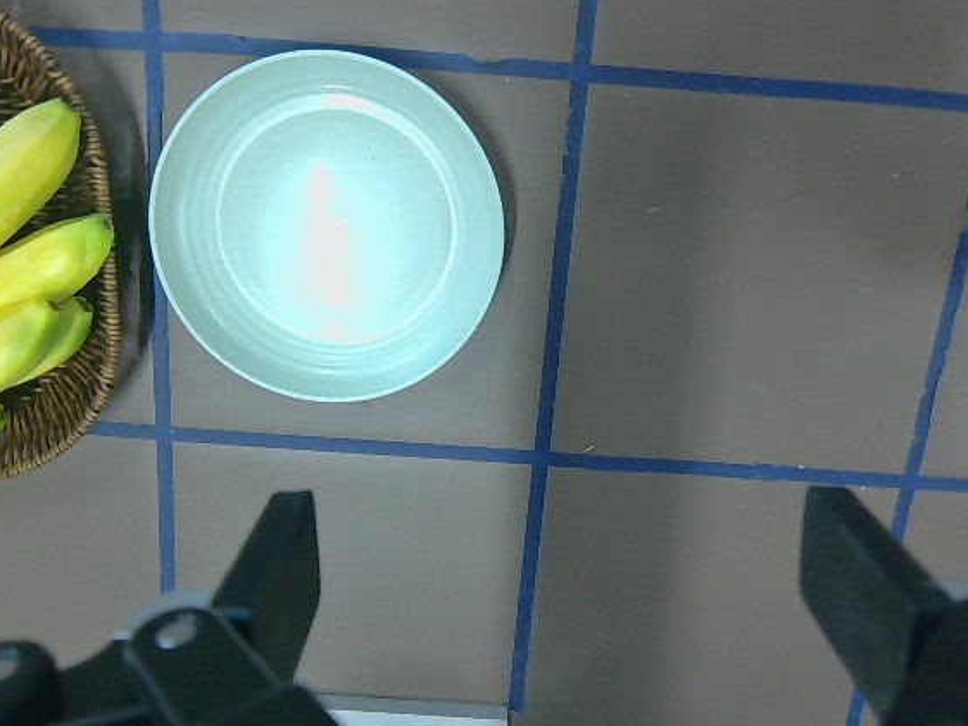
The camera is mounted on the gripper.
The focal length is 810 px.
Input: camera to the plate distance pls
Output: 464 mm.
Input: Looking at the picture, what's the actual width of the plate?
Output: 196 mm.
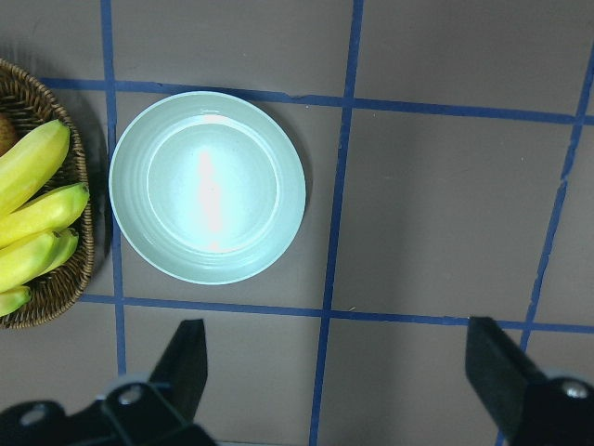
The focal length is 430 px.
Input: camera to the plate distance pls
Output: 452 mm.
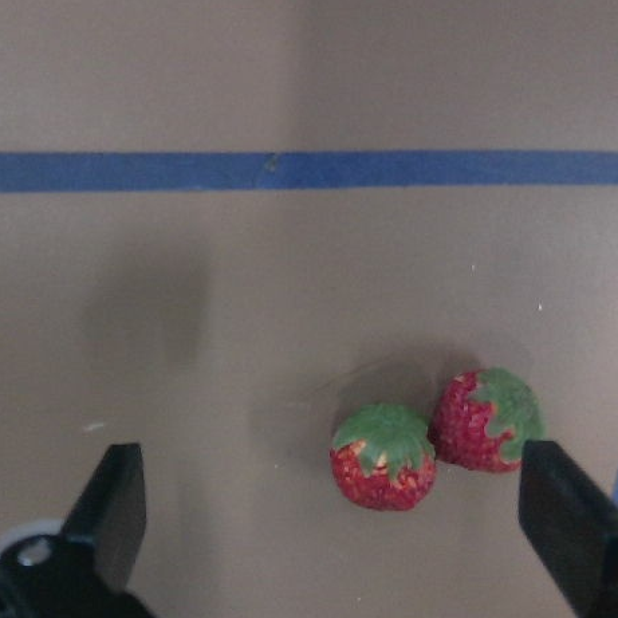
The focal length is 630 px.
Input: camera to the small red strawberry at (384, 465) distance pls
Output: 175 mm.
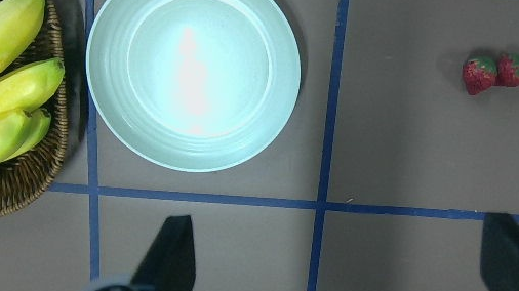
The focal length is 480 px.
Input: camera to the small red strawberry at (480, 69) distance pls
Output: 450 mm.
